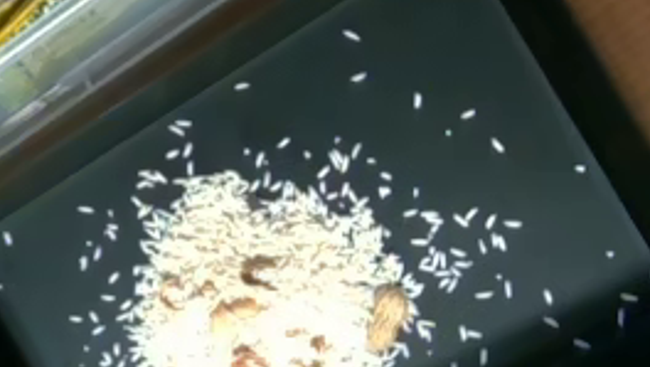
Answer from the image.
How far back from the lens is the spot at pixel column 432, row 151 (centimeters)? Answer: 32.7 cm
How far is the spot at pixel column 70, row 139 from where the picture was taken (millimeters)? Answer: 332 mm
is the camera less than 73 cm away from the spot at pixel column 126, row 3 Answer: Yes
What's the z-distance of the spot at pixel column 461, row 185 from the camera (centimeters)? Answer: 32.8 cm
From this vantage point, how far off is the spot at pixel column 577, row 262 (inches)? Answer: 13.0 in
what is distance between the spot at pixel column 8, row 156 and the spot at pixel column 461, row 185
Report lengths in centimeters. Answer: 19.0 cm
